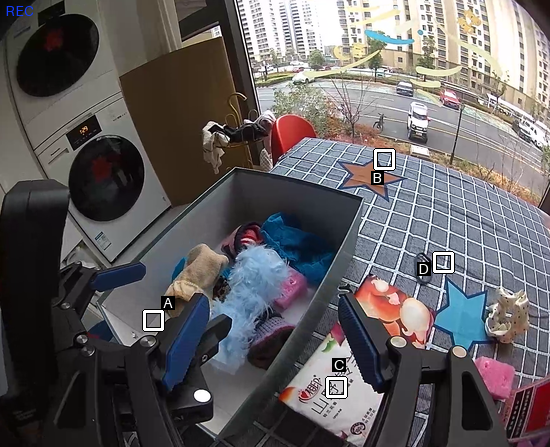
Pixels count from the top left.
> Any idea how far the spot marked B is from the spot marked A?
about 56.7 centimeters
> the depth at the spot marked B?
about 48.0 centimeters
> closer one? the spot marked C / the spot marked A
the spot marked C
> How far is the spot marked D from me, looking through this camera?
about 26.5 centimeters
